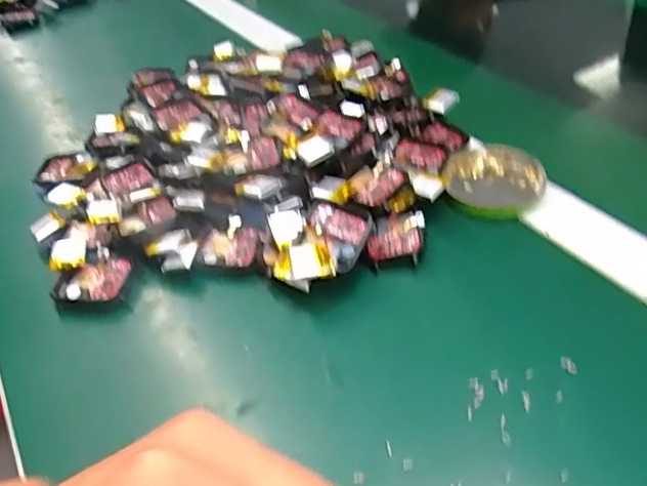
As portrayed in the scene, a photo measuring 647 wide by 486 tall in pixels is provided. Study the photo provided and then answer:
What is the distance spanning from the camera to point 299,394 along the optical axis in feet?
0.93

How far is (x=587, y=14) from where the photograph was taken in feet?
4.06

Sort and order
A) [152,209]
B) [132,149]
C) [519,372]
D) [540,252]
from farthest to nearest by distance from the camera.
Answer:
1. [132,149]
2. [152,209]
3. [540,252]
4. [519,372]

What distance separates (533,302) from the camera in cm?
31.1

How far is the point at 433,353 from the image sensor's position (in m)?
0.29

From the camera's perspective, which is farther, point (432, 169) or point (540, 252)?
point (432, 169)

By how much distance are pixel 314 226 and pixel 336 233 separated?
0.042ft

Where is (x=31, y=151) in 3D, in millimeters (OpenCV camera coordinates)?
(-290, -91, 588)

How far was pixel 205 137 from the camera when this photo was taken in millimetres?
380

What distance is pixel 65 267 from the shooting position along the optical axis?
35.6 cm

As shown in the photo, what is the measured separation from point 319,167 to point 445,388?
0.16 m

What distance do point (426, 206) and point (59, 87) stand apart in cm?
53.3

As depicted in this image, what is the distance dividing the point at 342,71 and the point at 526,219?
175 mm

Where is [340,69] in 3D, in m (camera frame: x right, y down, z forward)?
(0.012, -0.128, 0.438)

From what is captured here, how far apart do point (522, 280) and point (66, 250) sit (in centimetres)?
27.1

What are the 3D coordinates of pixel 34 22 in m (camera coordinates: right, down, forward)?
(-0.342, -0.261, 0.701)

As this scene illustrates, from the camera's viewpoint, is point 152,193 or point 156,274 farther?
point 152,193

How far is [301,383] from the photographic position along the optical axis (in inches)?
11.33

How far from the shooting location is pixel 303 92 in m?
0.42

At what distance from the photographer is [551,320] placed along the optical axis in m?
0.30

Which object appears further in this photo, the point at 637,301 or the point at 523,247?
the point at 523,247

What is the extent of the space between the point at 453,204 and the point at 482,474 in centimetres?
17.1

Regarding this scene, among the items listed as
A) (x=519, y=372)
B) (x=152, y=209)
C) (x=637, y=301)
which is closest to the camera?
(x=519, y=372)
